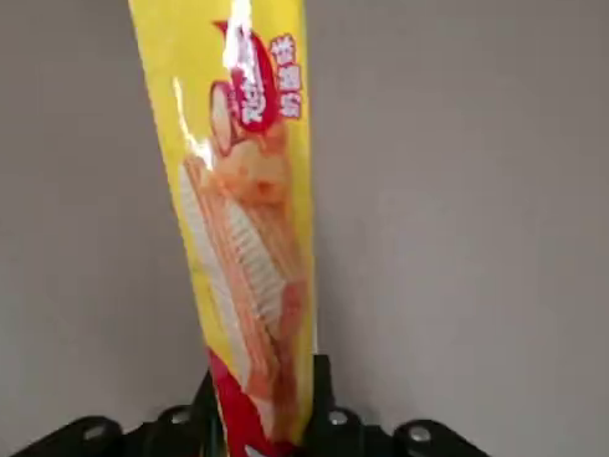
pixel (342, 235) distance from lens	402 mm
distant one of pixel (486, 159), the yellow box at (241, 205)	pixel (486, 159)
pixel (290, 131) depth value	84 mm
